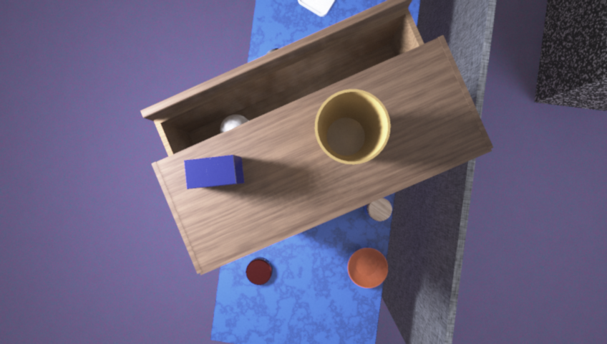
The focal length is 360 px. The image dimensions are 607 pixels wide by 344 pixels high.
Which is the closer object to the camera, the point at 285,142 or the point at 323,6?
the point at 285,142

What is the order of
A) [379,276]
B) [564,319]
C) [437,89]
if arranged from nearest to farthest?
[437,89] → [379,276] → [564,319]

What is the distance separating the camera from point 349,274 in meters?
1.13

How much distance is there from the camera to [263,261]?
114.9 centimetres

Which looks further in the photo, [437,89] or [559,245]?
[559,245]

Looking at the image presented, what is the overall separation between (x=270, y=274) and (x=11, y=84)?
2077 millimetres

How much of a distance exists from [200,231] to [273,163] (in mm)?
145

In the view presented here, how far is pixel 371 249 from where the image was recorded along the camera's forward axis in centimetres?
113.7

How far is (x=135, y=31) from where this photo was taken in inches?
82.28

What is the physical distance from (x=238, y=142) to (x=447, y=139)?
0.30m

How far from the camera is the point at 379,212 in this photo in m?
1.07

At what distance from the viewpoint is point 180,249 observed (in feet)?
6.77

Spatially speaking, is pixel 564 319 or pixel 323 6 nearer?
pixel 323 6

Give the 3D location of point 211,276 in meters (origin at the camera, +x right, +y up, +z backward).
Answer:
(-0.530, -0.604, -2.053)

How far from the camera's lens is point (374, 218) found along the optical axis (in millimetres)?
1070

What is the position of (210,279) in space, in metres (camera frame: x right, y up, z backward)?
(-0.534, -0.616, -2.053)

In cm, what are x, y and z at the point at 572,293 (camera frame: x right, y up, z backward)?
(148.3, -66.8, -196.2)

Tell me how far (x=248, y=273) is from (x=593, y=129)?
203.8cm

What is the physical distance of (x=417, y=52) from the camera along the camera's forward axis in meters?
0.51

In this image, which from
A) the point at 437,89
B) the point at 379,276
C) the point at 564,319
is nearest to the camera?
the point at 437,89

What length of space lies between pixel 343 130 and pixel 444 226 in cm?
77.9

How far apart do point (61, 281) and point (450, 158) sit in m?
2.37

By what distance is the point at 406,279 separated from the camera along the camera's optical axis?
1.50 meters
